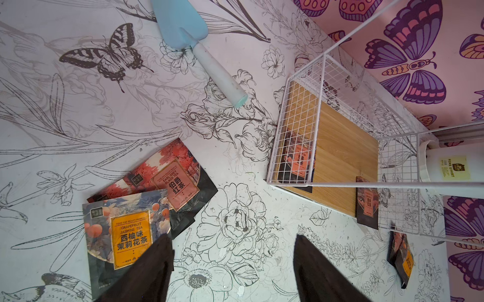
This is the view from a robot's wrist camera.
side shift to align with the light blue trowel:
Left 0.049 metres.
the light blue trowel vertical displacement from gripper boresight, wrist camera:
Up 0.103 metres.
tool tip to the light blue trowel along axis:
0.220 metres.
